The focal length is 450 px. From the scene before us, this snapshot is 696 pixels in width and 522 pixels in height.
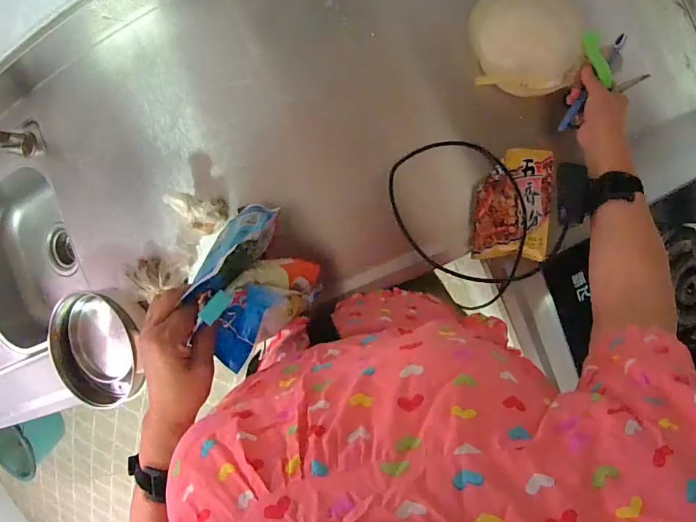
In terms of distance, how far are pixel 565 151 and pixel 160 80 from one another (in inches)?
23.84

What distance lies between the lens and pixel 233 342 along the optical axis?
41.3 cm

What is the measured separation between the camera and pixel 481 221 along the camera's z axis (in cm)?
56.7

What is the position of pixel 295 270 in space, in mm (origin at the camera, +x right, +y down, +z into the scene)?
(-58, 12, 499)

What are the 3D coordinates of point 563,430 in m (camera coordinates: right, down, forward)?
(0.115, 0.099, 0.218)

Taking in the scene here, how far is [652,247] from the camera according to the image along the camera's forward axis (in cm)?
38.2

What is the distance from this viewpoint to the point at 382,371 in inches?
11.37

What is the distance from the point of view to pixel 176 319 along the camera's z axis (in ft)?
1.236

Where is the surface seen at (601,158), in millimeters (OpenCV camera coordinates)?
(291, -112, 447)

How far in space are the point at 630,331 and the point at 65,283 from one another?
2.991 feet

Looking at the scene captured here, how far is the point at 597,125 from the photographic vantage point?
0.453 m

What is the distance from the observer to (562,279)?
640 mm

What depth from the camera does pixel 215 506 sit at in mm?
230

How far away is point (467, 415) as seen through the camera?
0.793 ft
